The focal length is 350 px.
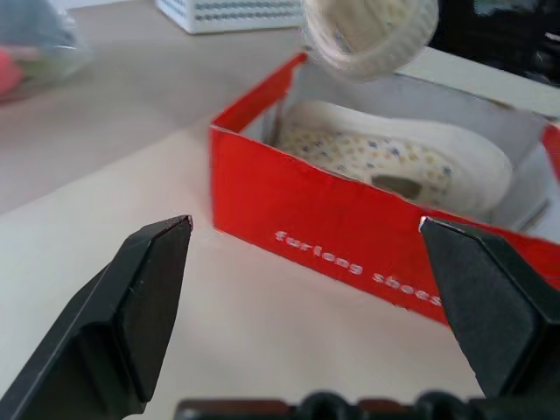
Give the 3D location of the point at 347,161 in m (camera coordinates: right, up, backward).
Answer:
(0.053, 0.039, -0.264)

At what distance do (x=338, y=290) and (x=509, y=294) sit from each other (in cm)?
15.2

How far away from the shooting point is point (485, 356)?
0.07 m

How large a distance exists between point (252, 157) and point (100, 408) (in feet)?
0.48

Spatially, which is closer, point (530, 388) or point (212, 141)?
point (530, 388)

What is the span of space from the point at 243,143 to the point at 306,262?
0.285 ft

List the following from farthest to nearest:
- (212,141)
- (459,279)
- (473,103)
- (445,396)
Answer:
(473,103) → (212,141) → (459,279) → (445,396)

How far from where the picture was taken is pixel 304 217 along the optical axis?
202 mm

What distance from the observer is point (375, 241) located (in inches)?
7.51

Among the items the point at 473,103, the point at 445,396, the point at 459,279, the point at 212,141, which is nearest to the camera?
the point at 445,396

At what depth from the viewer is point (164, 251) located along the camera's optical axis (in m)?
0.08

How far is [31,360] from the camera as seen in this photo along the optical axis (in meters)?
0.06

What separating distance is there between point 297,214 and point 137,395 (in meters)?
0.14

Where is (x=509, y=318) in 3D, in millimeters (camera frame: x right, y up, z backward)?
(45, -21, -66)

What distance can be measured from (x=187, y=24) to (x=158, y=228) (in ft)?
1.71

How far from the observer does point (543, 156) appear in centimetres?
24.7

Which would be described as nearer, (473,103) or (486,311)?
(486,311)

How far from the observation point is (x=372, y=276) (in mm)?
206

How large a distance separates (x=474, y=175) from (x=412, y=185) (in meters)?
0.04

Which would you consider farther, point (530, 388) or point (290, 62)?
point (290, 62)

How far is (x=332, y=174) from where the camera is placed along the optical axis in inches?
6.95

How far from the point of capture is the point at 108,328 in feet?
0.19

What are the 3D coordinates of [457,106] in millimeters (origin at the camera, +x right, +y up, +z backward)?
(149, 89, -285)
